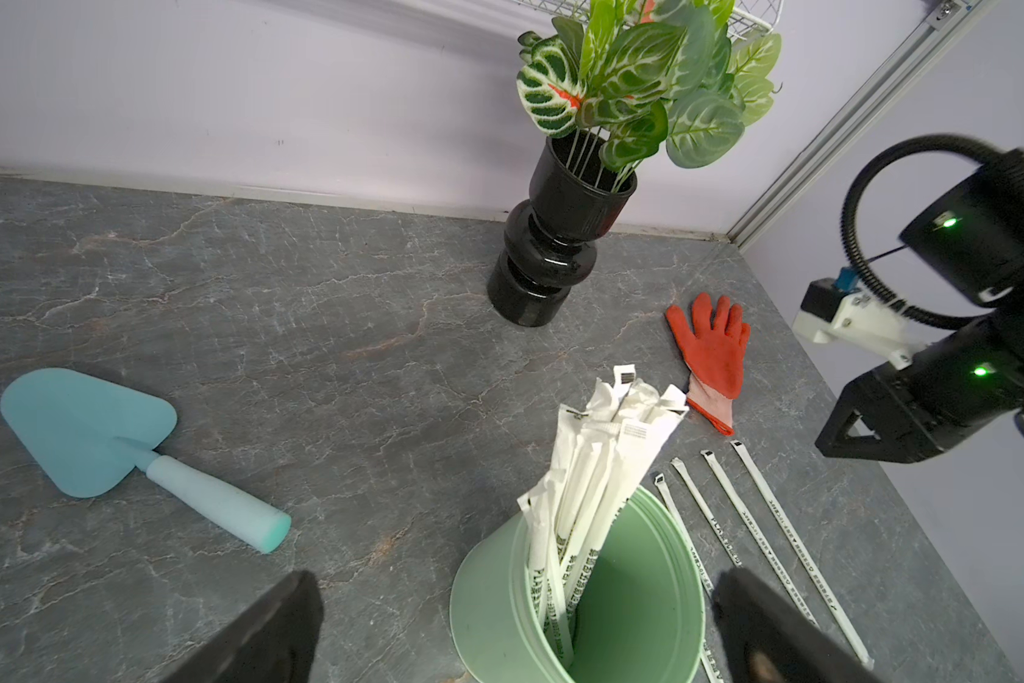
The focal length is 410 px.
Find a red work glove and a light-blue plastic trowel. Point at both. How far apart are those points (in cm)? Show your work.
Red work glove: at (711, 354), depth ≈ 55.8 cm
Light-blue plastic trowel: at (88, 430), depth ≈ 28.6 cm
Offset across the image ≈ 56.9 cm
Depth offset = 55.8 - 28.6 = 27.2 cm
Total distance = √(offset across the image² + depth offset²) = √(56.9² + 27.2²) = 63.1 cm
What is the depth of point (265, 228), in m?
0.430
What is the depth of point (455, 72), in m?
0.436
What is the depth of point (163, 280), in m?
0.366
